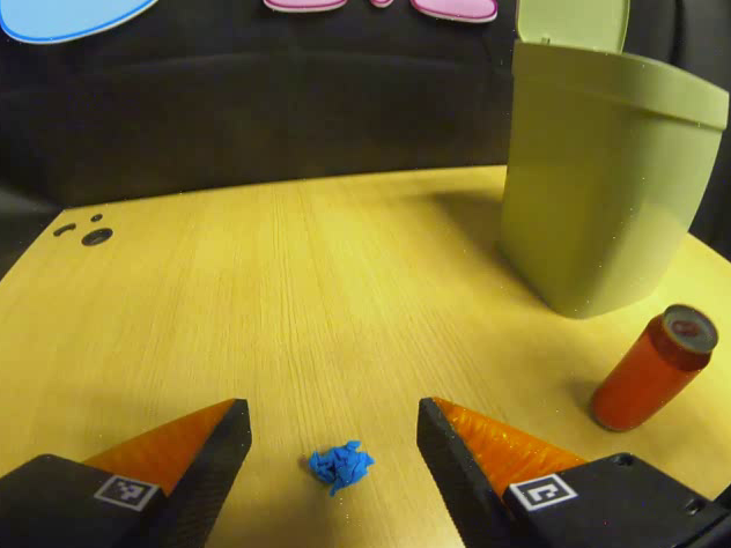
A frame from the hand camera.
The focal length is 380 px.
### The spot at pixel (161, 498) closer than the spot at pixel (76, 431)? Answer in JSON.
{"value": true}

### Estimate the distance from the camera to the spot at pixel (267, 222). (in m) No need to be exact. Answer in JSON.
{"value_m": 0.50}

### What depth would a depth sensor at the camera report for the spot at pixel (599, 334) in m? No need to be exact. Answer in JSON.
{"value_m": 0.33}

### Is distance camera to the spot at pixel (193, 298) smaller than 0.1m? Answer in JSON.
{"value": false}

